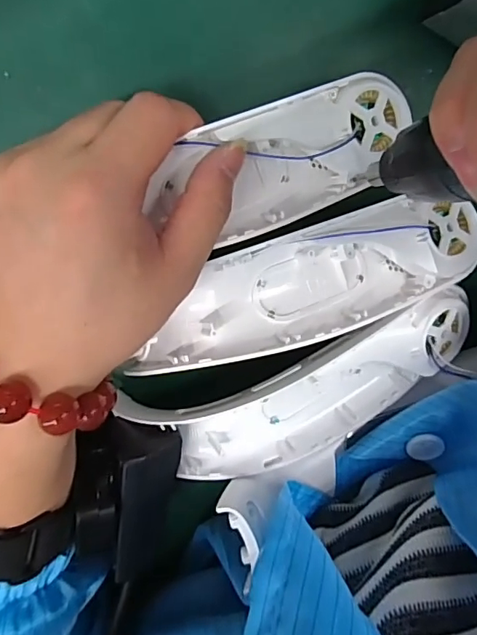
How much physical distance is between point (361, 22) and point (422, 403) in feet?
0.65

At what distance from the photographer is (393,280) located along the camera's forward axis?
0.26m

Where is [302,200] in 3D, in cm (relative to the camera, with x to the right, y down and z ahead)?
(3.2, -5.8, 23.8)

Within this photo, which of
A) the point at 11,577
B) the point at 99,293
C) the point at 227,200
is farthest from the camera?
the point at 11,577

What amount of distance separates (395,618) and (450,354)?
13.0 centimetres

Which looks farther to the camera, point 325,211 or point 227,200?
point 325,211

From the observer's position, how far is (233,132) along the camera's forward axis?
0.680 ft

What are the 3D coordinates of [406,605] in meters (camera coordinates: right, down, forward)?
(0.065, 0.109, 0.202)

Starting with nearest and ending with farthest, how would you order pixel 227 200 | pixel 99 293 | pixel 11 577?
pixel 99 293, pixel 227 200, pixel 11 577

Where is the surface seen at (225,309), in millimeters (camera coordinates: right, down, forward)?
(-6, -5, 241)

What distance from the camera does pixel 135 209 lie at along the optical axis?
0.18 meters

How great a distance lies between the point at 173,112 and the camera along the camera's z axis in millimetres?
183

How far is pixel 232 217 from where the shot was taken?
0.738ft

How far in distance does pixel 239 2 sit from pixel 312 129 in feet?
0.25

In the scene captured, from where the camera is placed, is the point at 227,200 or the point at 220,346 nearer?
the point at 227,200

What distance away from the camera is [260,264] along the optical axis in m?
0.24

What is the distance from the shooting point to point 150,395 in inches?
11.74

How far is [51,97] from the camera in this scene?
0.762ft

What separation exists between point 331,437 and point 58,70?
22.6 cm

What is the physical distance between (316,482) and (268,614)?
0.12 metres

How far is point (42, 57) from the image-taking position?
226mm

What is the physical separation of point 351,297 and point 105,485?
14.3cm
